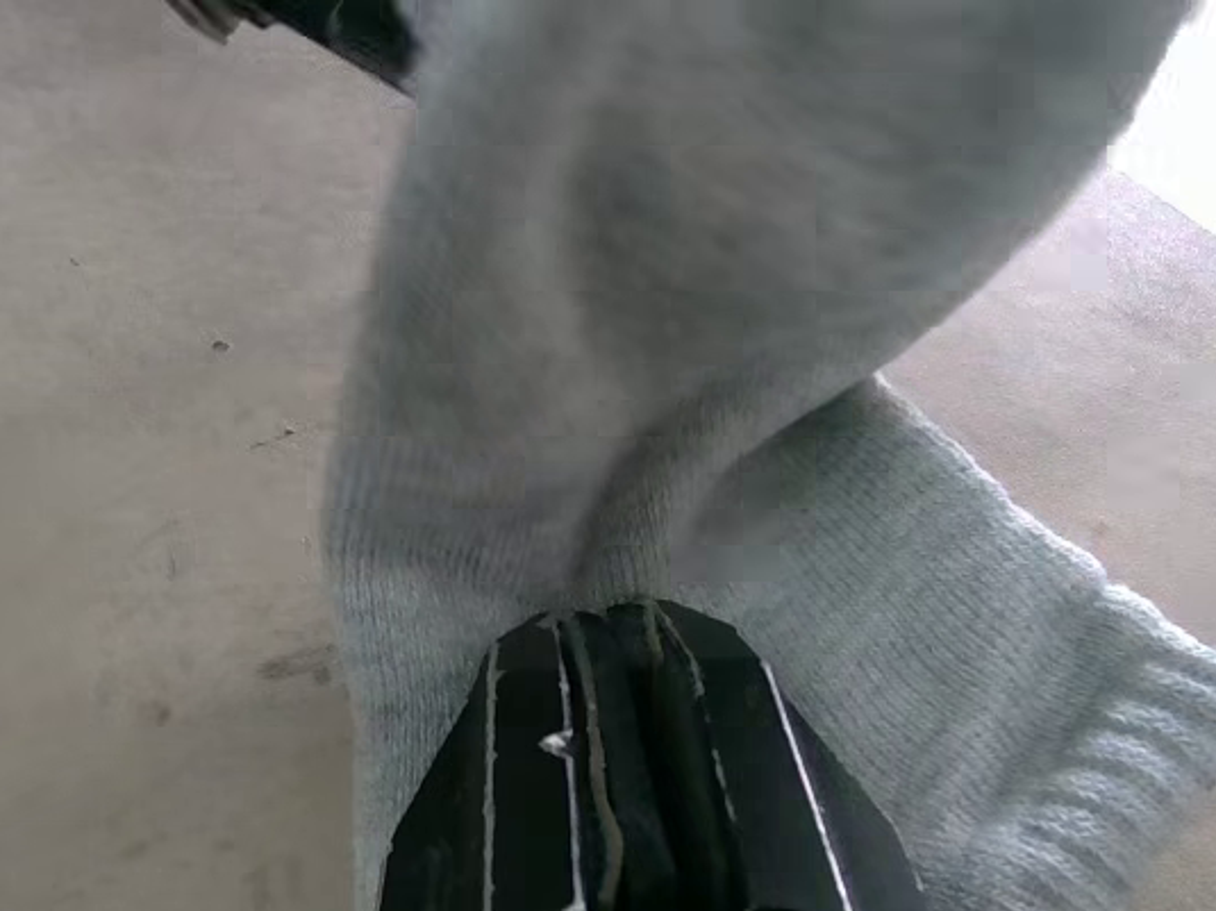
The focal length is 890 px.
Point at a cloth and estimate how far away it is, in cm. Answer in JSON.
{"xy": [678, 216], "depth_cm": 7.9}
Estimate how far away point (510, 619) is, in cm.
9.9
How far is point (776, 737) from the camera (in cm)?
6.8
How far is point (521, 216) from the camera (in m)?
0.072
